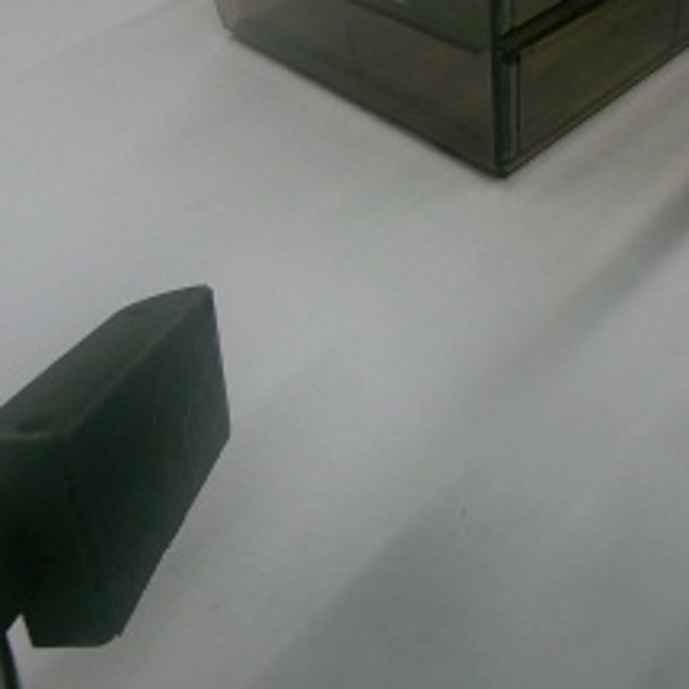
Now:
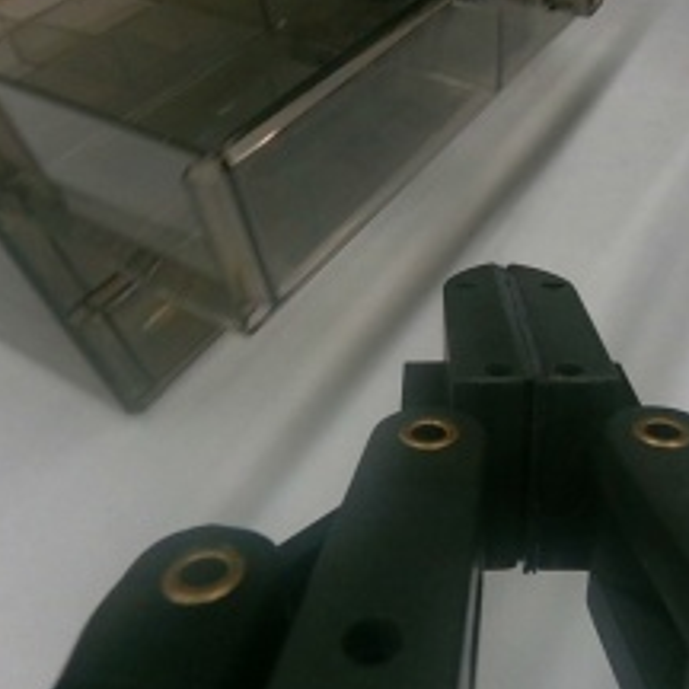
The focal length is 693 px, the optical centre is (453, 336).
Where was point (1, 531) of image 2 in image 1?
[376, 253]
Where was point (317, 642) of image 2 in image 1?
on the gripper
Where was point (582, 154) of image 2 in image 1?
out of view
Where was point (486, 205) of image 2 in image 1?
out of view
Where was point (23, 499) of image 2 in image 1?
[394, 232]
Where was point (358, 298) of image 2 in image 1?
out of view
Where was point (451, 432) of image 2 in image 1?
on the gripper
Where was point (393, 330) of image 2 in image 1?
out of view
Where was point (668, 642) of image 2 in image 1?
on the gripper
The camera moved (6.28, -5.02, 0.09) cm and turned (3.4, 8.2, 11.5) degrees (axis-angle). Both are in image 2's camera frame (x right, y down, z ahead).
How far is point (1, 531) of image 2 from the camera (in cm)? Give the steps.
Same point in image 1: (376, 253)
Lens distortion: small
With the camera's turn undone = (376, 253) rotated by (-3.4, -8.2, -11.5) degrees = (263, 320)
Parallax in x = 263 - 1 = 262 px
Pixels from centre = 263 - 453 = -190 px
Depth = (focal length * move right - pixels from centre * move ahead) / parallax = (693 * 6.28 - (-190) * 0.09) / 262 = (4352.04 - (-17.1)) / 262 = 4369.14 / 262 = 16.7 cm
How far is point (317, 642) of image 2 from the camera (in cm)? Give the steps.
Same point in image 1: it moves with the camera, so can't triangulate
Depth ~ 5.0 cm
